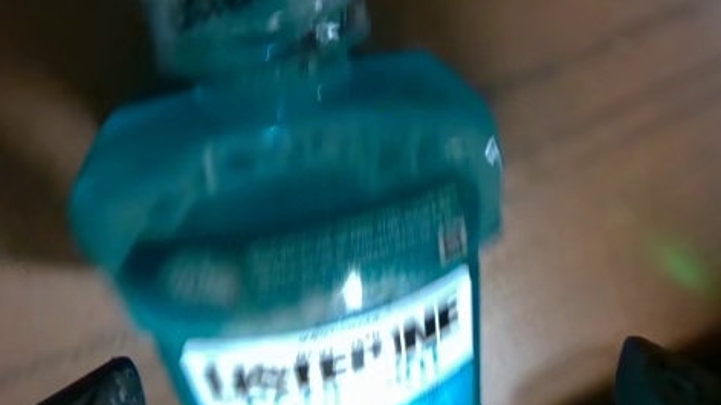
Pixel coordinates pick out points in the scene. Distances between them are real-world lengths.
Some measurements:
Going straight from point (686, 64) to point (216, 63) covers 4.7in.
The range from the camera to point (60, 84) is 3.8in.
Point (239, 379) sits 3.0in from the camera.
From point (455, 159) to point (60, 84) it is 3.0in.
